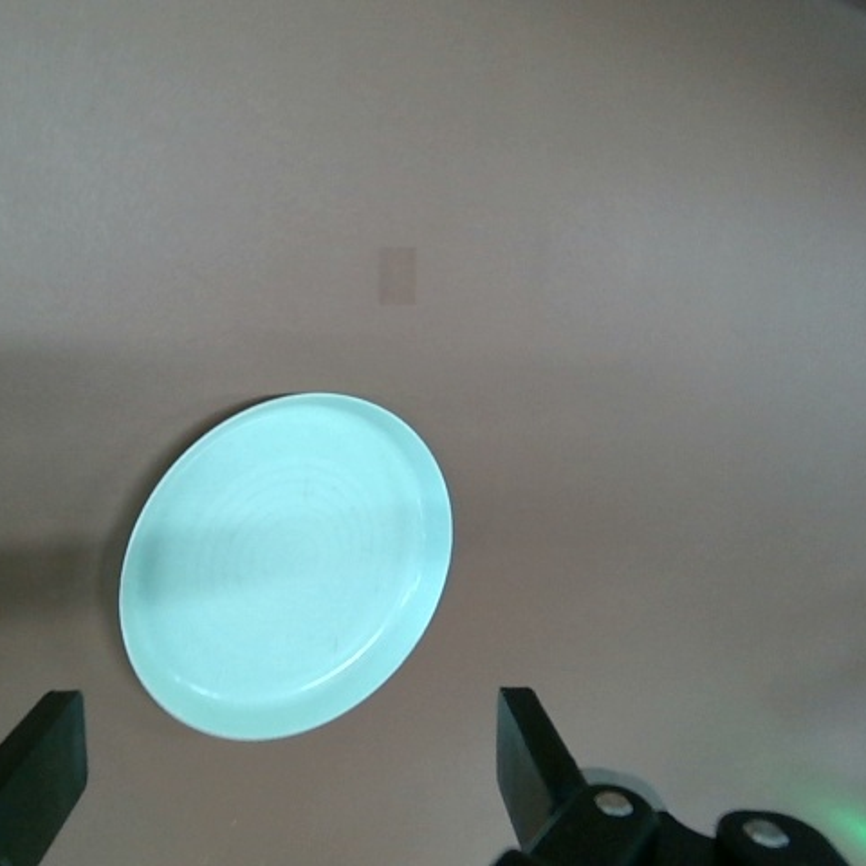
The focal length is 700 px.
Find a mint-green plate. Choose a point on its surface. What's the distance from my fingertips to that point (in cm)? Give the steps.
Where the fingertips would meet: pixel (291, 705), depth ≈ 16.4 cm
Mint-green plate: pixel (287, 554), depth ≈ 36.0 cm
Forward = object depth − fingertip depth = 36.0 − 16.4 = 19.6 cm
Right of the fingertips ≈ -1.4 cm
Down from the fingertips ≈ -0.4 cm
Distance = √(forward² + right² + down²) = √(19.6² + (-1.4)² + (-0.4)²) = 19.7 cm
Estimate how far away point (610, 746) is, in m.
0.556
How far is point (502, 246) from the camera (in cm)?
38.5
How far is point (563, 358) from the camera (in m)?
0.428
